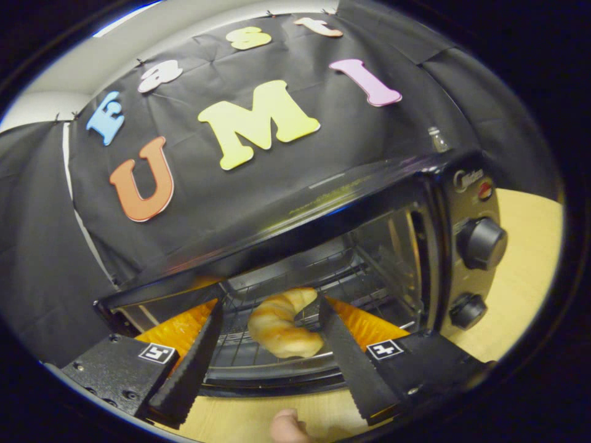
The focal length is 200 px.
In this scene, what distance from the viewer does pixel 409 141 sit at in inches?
22.00

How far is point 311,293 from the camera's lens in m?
0.221

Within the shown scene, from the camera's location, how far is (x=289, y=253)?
0.094 meters

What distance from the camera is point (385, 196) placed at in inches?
3.34

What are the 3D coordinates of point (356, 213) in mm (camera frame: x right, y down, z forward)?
(28, -4, 88)

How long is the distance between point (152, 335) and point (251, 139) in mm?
610

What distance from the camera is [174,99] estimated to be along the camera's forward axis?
1.697 ft

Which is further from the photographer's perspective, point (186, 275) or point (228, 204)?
point (228, 204)

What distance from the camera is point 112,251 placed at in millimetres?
585

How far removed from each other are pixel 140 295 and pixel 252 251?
0.105 meters

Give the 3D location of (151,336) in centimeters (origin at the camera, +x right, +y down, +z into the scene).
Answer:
(-7.4, 7.1, 6.7)

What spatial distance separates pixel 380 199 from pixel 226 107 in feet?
2.206

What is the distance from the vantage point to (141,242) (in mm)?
593

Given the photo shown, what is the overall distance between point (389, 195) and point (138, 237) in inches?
32.64

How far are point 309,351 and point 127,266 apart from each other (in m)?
0.866

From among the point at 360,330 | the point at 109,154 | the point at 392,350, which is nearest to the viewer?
the point at 392,350

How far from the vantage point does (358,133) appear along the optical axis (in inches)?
21.94

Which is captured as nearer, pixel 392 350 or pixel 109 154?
pixel 392 350

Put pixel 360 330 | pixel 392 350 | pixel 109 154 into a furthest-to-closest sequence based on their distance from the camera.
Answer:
1. pixel 109 154
2. pixel 360 330
3. pixel 392 350

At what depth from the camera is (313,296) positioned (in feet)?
0.710

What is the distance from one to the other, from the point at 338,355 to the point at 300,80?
79.1 cm

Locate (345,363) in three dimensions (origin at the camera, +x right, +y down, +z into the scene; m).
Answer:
(0.029, 0.080, 0.073)

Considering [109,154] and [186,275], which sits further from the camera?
[109,154]
